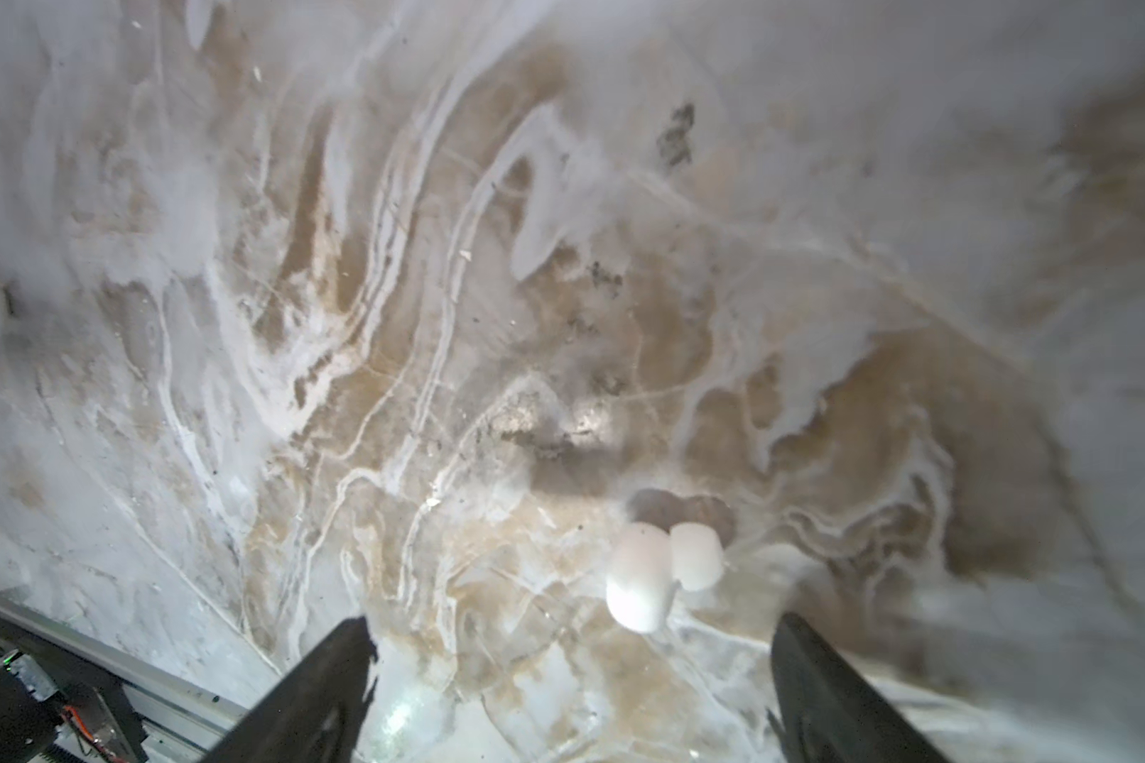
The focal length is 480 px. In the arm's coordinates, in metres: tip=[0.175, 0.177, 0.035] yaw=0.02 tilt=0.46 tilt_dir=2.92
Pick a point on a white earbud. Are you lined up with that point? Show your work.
White earbud: pixel (660, 575)
Going straight down, the gripper lands at: (601, 577)
Error right in the picture ~ 0.014 m
Error up in the picture ~ 0.007 m
Picture right, in the arm's axes = (cos(yaw), sin(yaw)) = (cos(0.02), sin(0.02)) = (1.000, 0.020)
Picture up, in the arm's axes = (-sin(yaw), cos(yaw)) = (-0.020, 1.000)
Move = error right * picture right + error up * picture up = 0.014 * (1.000, 0.020) + 0.007 * (-0.020, 1.000) = (0.014, 0.007) m
New position = tip + move = (0.175, 0.177) + (0.014, 0.007) = (0.189, 0.184) m
Length of the move = sqrt(0.014**2 + 0.007**2) = 0.016 m
Lined up (within 0.02 m)? 0.016 < 0.02, so yes
